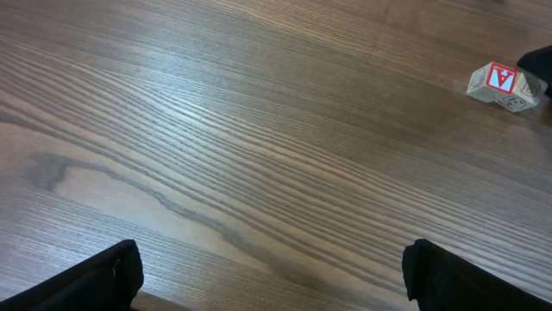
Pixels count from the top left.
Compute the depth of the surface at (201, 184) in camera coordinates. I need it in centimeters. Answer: The depth is 31.9cm.
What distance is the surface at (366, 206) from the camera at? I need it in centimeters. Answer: The camera is 31.7cm from the surface at (366, 206).
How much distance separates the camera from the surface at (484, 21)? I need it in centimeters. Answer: Estimated at 34.1cm.
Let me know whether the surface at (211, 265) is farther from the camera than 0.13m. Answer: Yes
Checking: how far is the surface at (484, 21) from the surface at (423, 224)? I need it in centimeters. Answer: Estimated: 26.0cm.
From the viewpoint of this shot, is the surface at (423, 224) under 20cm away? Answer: No
